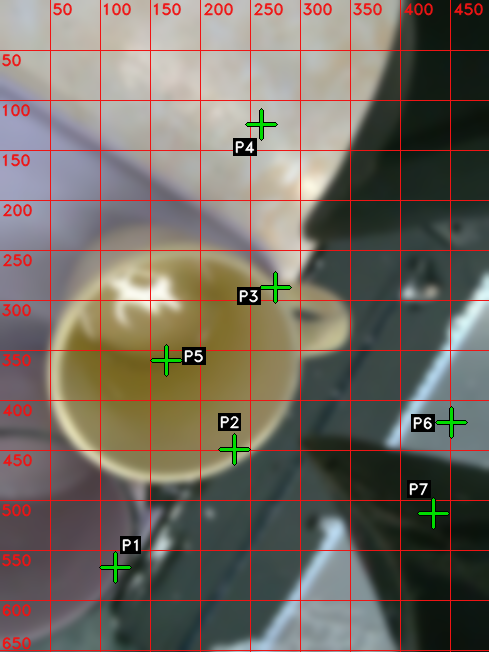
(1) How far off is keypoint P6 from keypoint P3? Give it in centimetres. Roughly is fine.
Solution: around 24cm
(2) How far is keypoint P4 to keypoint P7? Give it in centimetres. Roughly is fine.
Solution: around 20cm
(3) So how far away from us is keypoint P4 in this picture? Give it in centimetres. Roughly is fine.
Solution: around 22cm
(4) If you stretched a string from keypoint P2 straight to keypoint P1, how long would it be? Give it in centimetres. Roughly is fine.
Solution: around 6cm
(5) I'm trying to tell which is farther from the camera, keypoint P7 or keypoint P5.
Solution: keypoint P5
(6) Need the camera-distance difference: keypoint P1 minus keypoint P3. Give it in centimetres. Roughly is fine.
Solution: around 2cm
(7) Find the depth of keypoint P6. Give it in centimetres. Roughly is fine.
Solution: around 32cm
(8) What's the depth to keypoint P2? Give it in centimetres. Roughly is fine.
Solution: around 16cm
